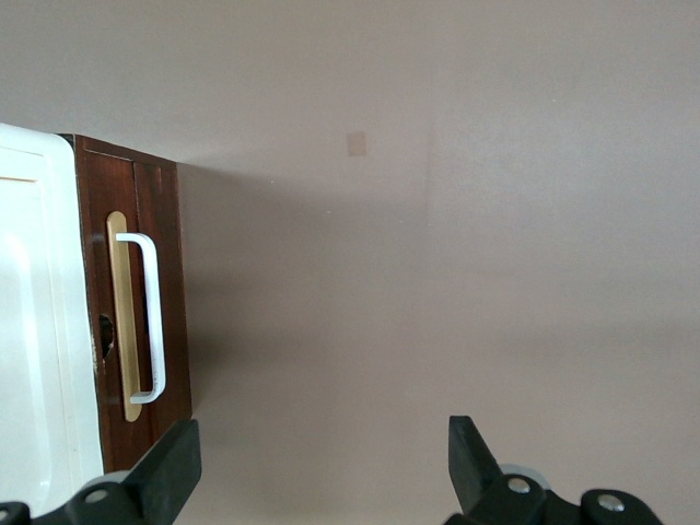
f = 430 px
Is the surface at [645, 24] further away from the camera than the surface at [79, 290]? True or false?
true
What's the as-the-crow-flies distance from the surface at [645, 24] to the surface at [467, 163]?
27.4 cm
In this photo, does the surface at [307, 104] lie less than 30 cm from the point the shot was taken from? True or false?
false
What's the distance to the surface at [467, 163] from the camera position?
54.5 cm
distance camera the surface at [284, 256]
55.8 cm
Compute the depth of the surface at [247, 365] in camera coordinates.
58.0 cm
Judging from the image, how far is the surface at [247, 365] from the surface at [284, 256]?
16.0 cm
